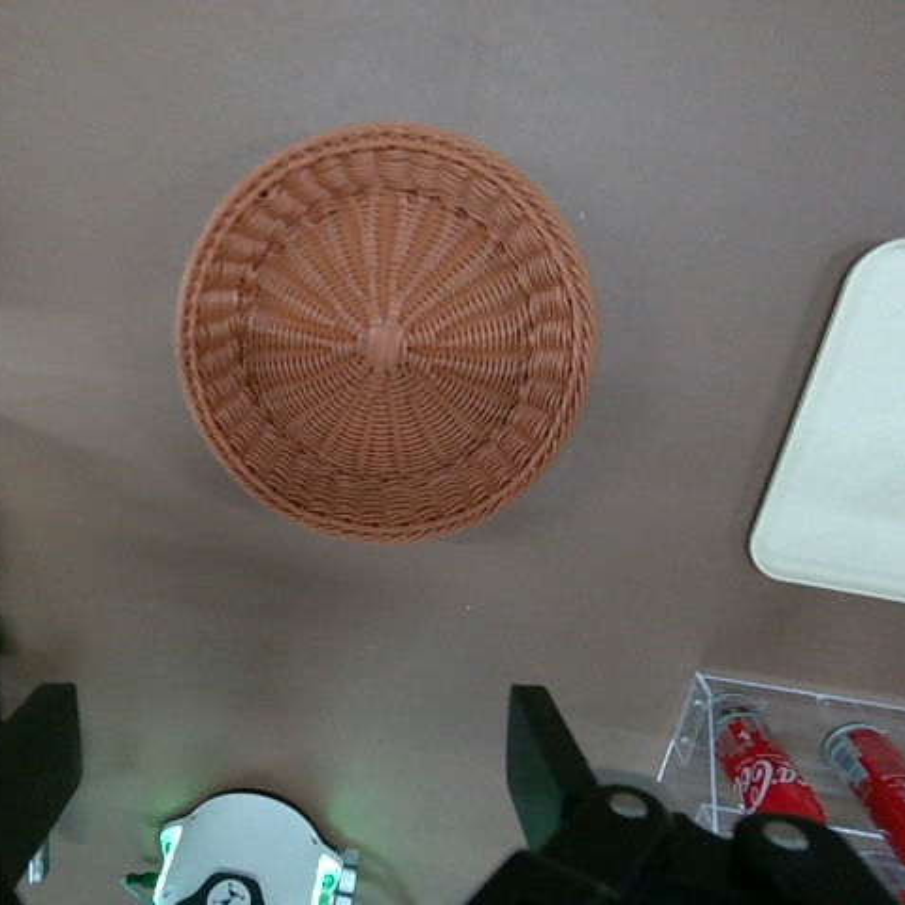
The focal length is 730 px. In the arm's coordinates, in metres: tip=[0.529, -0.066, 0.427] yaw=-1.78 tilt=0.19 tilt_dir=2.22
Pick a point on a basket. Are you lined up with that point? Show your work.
Basket: at (387, 332)
Where the gripper would land: (401, 366)
Gap right in the picture ~ -0.011 m
Gap up in the picture ~ 0.024 m
Picture right, in the arm's axes = (cos(yaw), sin(yaw)) = (cos(-1.78), sin(-1.78)) = (-0.208, -0.978)
Picture up, in the arm's axes = (-sin(yaw), cos(yaw)) = (0.978, -0.208)
Move = gap right * picture right + gap up * picture up = -0.011 * (-0.208, -0.978) + 0.024 * (0.978, -0.208) = (0.026, 0.006) m
New position = tip + move = (0.529, -0.066) + (0.026, 0.006) = (0.555, -0.060) m
Distance to move = sqrt(0.026**2 + 0.006**2) = 0.027 m
Lined up (within 0.02 m)? 0.027 >= 0.02, so no
